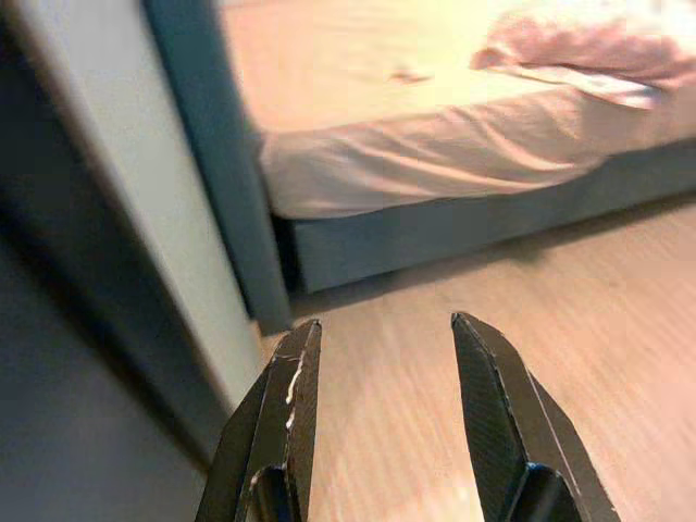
[request] Pixel <351, 374> — depth? No need to be exact.
[reply] 38 in
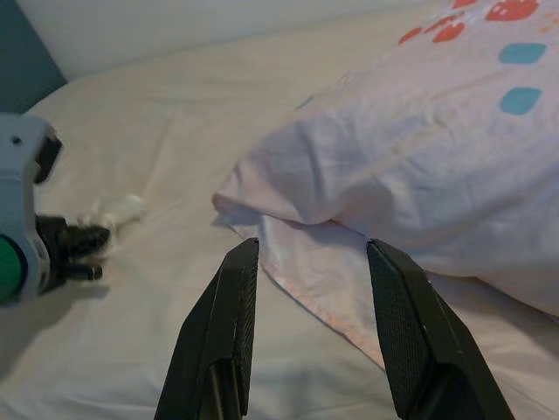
[request] Pixel <459, 44> — depth? No need to be exact.
[reply] 10 in
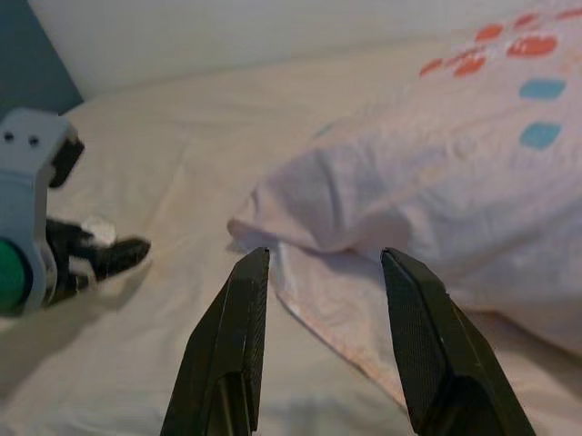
[request] Pixel <138, 300> — depth? No need to be exact.
[reply] 13 in
